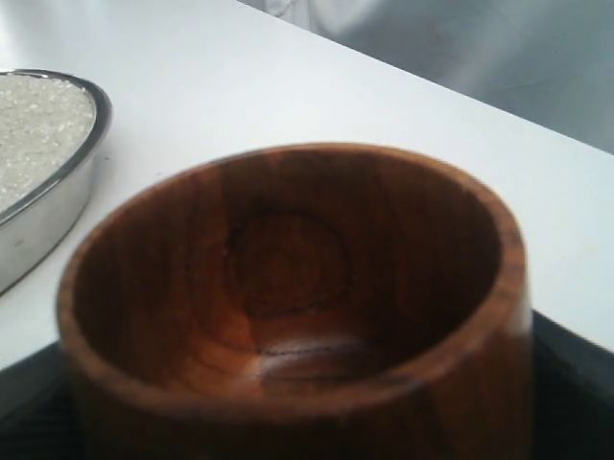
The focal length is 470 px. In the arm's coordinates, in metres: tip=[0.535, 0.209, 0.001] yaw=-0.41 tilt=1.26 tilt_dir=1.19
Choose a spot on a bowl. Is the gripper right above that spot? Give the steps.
Bowl: pixel (312, 301)
Spot straight below the gripper: (315, 391)
Offset right in the image ≈ 0.000 m
Offset up in the image ≈ 0.010 m
Image right, in the arm's axes = (cos(yaw), sin(yaw)) = (cos(-0.41), sin(-0.41)) = (0.917, -0.399)
Image up, in the arm's axes = (-sin(yaw), cos(yaw)) = (0.399, 0.917)
Move = offset right × image right + offset up × image up = 0.000 × (0.917, -0.399) + 0.010 × (0.399, 0.917) = (0.004, 0.009) m
Goal = tip + move = (0.535, 0.209) + (0.004, 0.009) = (0.539, 0.218) m
Distance to move = √(0.004² + 0.009²) = 0.010 m
Lined up (within 0.02 m)? 0.010 < 0.02, so yes
